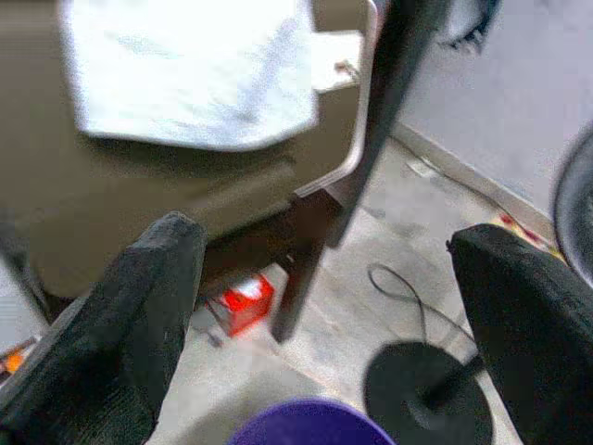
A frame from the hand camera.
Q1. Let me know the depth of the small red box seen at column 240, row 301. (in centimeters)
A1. 80.1

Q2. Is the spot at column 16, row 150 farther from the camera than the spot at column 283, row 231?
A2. no

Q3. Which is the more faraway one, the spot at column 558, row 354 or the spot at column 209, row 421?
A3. spot at column 209, row 421

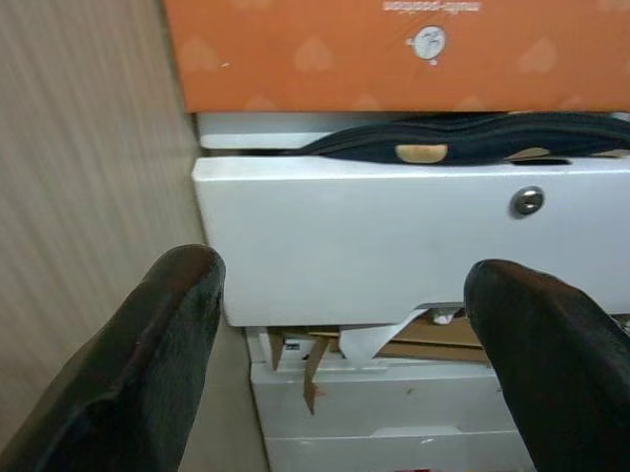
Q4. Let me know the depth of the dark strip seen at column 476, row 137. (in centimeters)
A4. 25.7

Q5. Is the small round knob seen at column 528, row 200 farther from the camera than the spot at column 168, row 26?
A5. yes

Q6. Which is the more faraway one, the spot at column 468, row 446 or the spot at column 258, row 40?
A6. spot at column 468, row 446

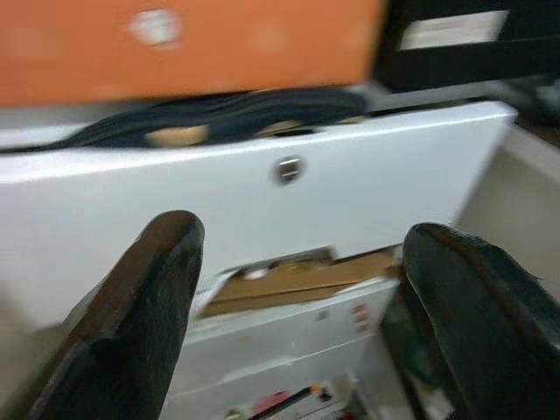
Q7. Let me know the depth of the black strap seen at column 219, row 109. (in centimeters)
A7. 23.1

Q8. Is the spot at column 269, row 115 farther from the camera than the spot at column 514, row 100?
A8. no

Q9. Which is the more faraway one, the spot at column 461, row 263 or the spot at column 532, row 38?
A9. spot at column 532, row 38

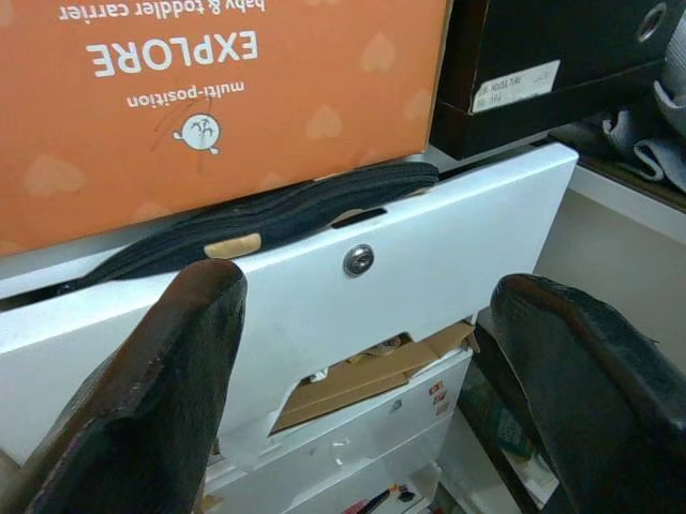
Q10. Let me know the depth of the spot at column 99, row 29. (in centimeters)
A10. 15.7

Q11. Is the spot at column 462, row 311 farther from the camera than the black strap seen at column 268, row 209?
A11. yes

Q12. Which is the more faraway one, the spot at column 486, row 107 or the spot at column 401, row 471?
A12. spot at column 401, row 471

